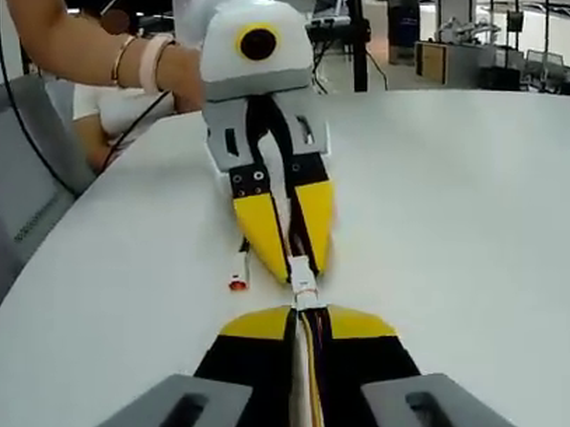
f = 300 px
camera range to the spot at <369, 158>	0.292 m
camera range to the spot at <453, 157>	0.277 m
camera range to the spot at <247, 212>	0.159 m
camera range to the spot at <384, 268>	0.167 m
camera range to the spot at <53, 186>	0.263 m
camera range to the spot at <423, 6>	4.393 m
